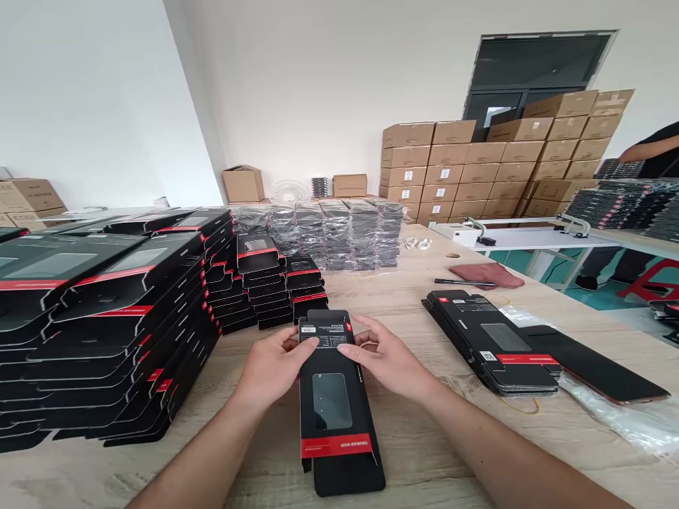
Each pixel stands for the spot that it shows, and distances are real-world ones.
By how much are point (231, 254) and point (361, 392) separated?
40.9cm

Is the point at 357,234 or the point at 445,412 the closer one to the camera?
the point at 445,412

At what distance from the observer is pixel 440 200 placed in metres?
2.45

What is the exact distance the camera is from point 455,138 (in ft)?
6.79

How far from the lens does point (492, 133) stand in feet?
8.11

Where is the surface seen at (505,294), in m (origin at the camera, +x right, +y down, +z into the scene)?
(0.418, 0.134, 0.622)

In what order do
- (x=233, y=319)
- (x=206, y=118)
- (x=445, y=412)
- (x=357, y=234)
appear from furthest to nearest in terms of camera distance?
(x=206, y=118), (x=357, y=234), (x=233, y=319), (x=445, y=412)

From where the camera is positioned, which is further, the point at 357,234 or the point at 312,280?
the point at 357,234

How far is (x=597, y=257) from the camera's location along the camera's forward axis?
194.8 cm

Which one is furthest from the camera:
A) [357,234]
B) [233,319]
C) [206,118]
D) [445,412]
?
[206,118]

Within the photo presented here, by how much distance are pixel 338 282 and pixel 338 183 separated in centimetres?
197.7

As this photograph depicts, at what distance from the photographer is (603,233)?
1187 mm

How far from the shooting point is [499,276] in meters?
0.69

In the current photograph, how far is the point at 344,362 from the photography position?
1.049ft

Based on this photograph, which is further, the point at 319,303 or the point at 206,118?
the point at 206,118

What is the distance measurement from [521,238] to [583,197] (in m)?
0.42

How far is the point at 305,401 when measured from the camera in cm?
27.7

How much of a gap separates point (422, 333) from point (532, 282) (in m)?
0.44

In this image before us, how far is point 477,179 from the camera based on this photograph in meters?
2.37

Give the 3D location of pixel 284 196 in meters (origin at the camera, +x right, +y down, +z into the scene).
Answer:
(-0.408, -0.555, 1.595)

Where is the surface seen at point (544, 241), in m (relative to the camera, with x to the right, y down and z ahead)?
(0.987, -0.085, 1.197)

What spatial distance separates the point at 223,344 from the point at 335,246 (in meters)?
0.43

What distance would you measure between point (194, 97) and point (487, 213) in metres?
3.10
